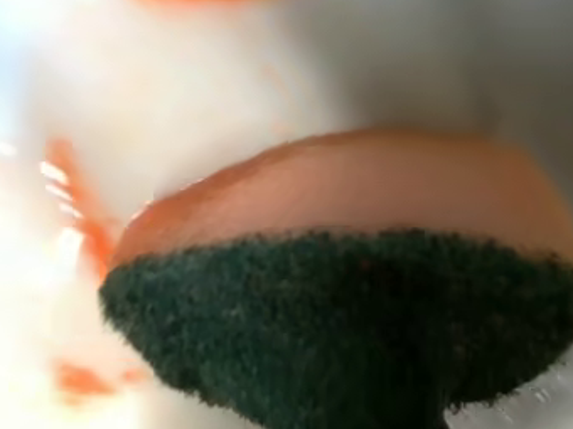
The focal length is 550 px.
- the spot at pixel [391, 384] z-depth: 6.2 centimeters.
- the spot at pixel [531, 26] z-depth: 7.0 centimeters.
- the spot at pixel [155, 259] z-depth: 7.1 centimeters.
